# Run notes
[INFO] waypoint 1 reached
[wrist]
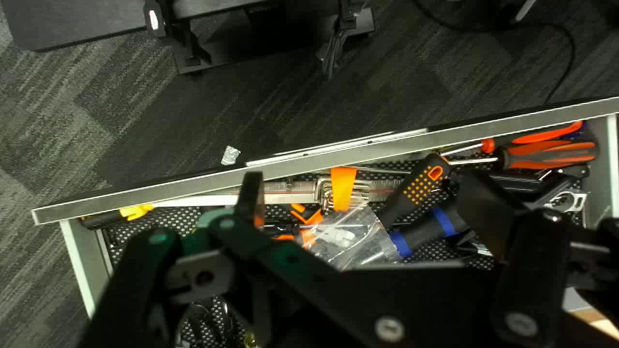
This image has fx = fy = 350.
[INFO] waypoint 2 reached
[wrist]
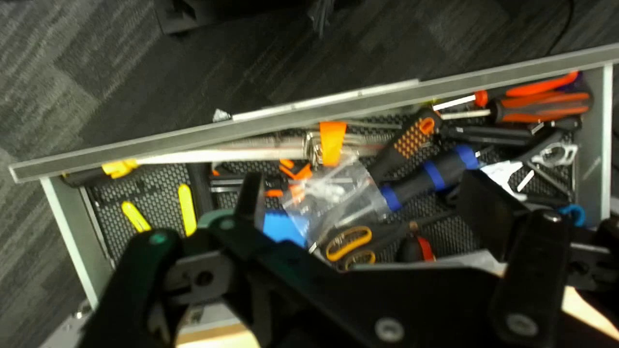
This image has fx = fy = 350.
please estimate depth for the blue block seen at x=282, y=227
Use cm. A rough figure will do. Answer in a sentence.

The depth is 40 centimeters.

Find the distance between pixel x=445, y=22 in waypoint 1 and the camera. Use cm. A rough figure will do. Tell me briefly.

Estimated at 109 centimeters.

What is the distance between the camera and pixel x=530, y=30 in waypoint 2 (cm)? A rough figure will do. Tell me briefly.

110 centimeters.

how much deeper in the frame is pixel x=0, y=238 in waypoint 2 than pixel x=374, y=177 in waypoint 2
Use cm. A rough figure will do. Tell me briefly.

About 76 centimeters further away.

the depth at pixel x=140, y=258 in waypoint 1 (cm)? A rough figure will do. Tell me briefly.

Approximately 10 centimeters.

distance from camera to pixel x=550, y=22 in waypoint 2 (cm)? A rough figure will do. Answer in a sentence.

I'd say 110 centimeters.

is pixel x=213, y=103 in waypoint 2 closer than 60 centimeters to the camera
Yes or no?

No

